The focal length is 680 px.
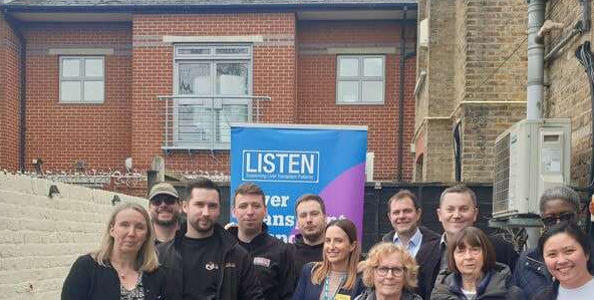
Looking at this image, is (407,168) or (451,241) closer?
(451,241)

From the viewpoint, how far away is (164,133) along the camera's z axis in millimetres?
16014

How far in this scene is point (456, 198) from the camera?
406 cm

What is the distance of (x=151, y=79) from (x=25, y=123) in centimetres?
358

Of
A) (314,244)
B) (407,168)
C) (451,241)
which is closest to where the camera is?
(451,241)

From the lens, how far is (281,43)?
15850 millimetres

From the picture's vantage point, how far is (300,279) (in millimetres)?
4145

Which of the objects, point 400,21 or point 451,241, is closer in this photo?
point 451,241

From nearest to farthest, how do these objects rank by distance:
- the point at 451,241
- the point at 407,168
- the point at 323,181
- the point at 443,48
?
the point at 451,241, the point at 323,181, the point at 443,48, the point at 407,168

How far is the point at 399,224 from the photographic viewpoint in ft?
14.1

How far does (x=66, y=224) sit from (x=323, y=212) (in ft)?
11.5

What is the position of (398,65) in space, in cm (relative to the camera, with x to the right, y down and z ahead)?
(242, -201, 1614)

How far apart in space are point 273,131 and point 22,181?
7.27ft

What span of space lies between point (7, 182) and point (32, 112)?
12163 mm

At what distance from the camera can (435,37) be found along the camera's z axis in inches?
465

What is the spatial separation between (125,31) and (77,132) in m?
2.78

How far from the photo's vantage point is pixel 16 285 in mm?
5748

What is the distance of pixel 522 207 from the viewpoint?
5636 millimetres

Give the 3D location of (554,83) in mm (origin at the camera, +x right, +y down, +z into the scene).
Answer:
(2346, -603, 6157)

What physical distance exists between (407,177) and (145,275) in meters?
12.6

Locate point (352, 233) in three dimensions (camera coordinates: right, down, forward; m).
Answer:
(0.33, 0.50, 4.04)

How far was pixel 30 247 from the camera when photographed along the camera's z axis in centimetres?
606
